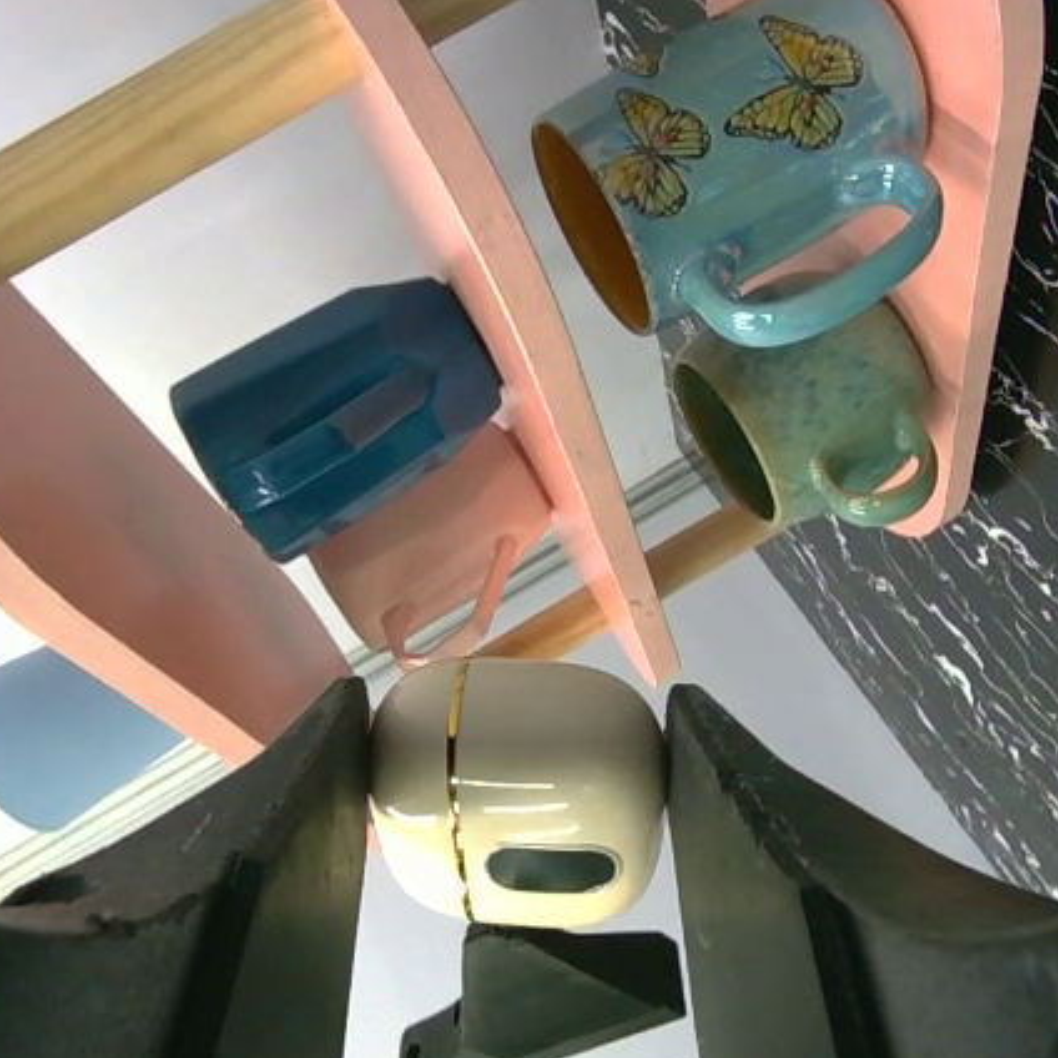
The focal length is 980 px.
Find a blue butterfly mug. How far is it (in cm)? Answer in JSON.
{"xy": [742, 140], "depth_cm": 30.8}
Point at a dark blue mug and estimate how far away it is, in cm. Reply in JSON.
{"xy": [310, 427], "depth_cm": 32.3}
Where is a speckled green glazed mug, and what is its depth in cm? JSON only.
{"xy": [804, 427], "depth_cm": 40.4}
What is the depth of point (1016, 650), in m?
0.562
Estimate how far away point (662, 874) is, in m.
0.930
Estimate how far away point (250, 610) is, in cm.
46.1
